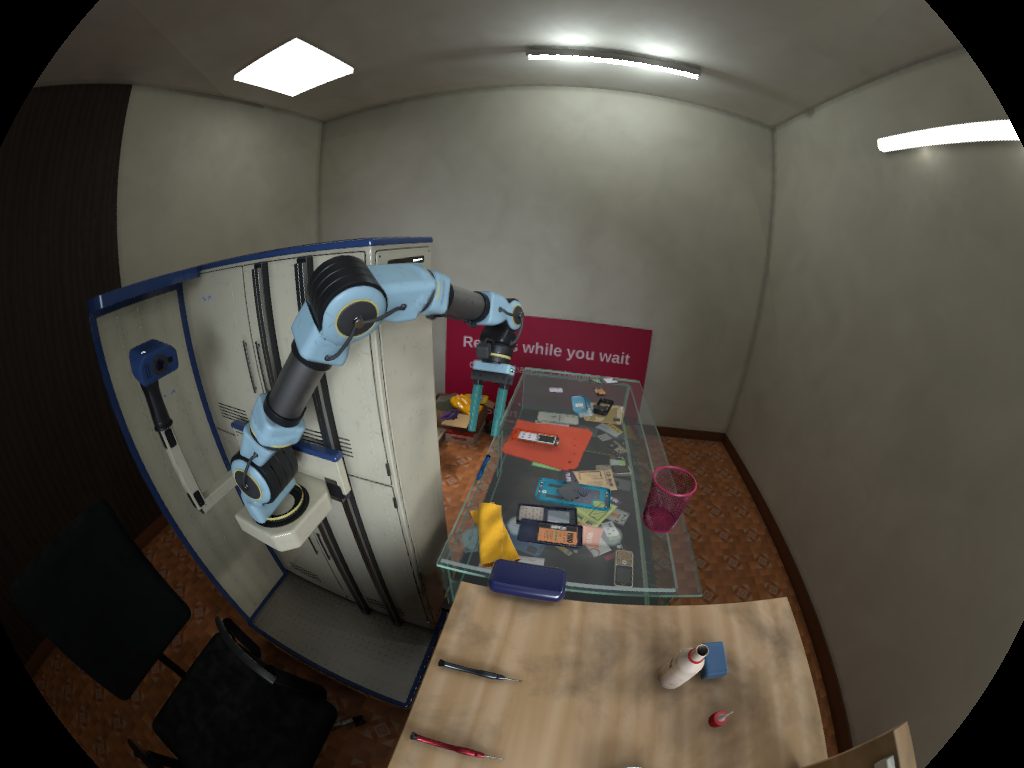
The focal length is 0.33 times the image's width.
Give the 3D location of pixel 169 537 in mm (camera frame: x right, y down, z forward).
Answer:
(-2143, 960, 1183)

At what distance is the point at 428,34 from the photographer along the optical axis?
42.90 inches

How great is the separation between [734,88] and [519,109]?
151.2cm

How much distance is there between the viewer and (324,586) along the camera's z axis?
3.518ft

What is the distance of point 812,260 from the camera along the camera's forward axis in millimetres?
1401

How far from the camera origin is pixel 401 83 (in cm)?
167.0

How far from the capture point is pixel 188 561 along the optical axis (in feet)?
3.63

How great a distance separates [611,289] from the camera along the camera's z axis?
2331 mm

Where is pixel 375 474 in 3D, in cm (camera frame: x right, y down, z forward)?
(-30.5, 20.2, 69.9)

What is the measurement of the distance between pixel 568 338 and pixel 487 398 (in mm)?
791

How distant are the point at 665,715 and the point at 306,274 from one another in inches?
35.33

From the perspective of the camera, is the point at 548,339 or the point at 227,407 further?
the point at 548,339

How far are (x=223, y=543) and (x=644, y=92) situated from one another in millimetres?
3396

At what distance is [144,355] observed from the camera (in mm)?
347

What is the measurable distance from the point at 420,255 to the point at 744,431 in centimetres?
263.7

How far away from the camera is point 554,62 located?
4.684 feet

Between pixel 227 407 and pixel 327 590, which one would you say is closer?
pixel 227 407

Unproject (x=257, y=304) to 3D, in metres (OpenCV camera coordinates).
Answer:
(-0.528, -0.165, 0.554)

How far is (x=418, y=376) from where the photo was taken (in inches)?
29.95

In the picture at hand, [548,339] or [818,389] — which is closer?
[818,389]

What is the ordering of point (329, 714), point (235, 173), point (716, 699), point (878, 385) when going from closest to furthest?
point (716, 699) < point (329, 714) < point (878, 385) < point (235, 173)

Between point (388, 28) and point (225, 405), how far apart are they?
1922mm

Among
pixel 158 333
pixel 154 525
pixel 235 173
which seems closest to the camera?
pixel 158 333
